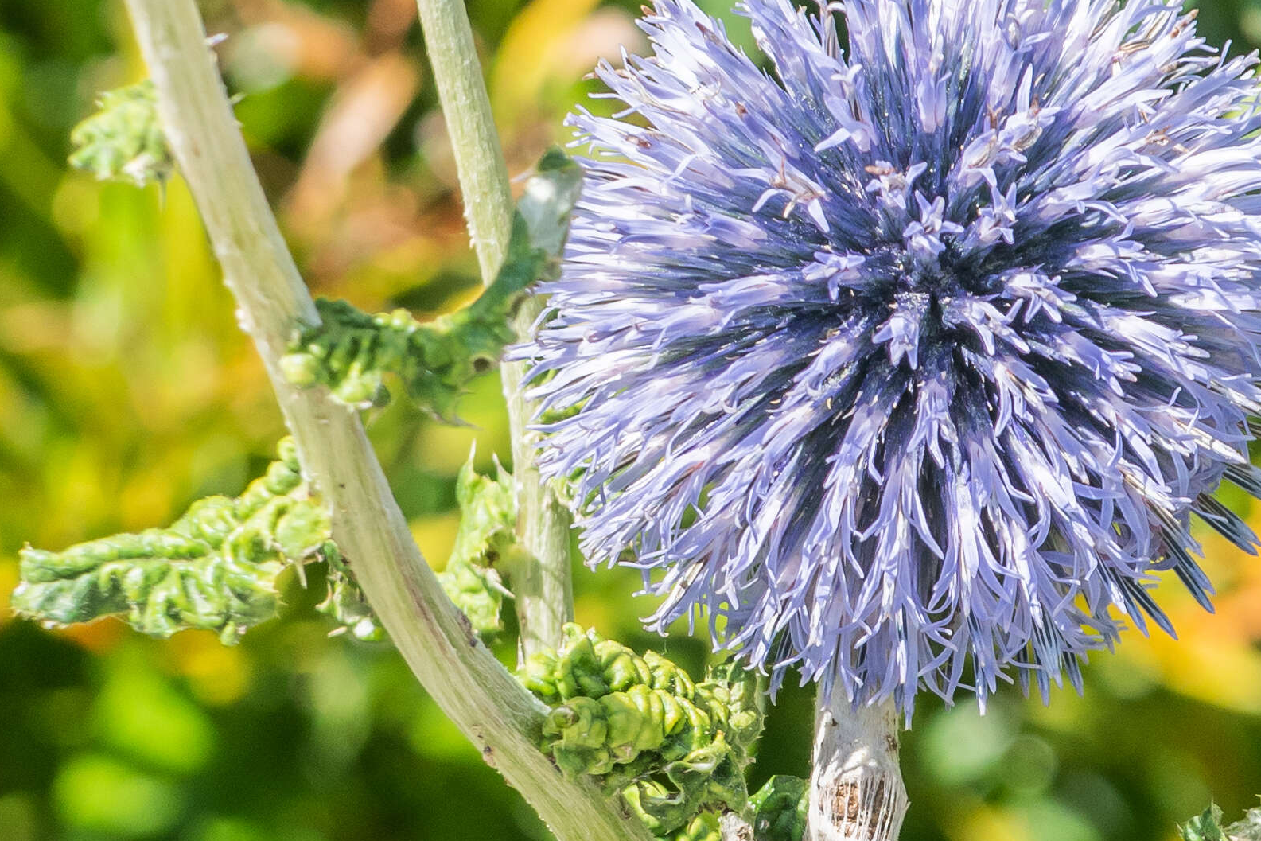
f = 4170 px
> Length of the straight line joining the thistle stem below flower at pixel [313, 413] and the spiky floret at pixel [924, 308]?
Around 4.2 centimeters.
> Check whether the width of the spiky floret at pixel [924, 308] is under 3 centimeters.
No.
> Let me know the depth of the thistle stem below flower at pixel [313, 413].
Around 22.7 centimeters.
